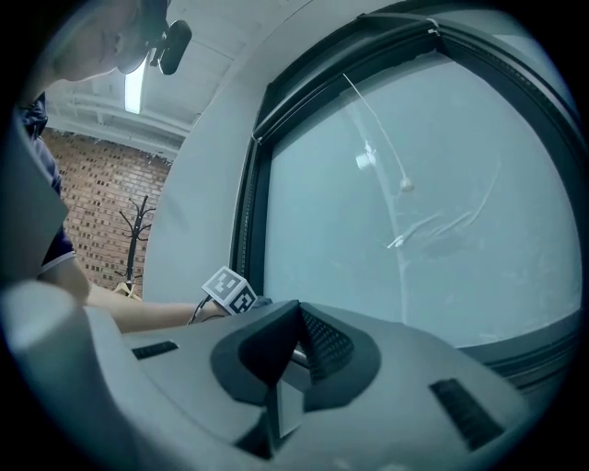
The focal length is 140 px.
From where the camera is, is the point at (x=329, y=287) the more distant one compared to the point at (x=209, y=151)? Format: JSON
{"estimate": false}

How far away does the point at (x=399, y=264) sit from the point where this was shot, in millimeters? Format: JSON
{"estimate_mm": 201}

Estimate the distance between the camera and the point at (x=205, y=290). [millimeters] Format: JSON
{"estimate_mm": 220}

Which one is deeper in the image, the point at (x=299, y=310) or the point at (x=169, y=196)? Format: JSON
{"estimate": "point at (x=169, y=196)"}

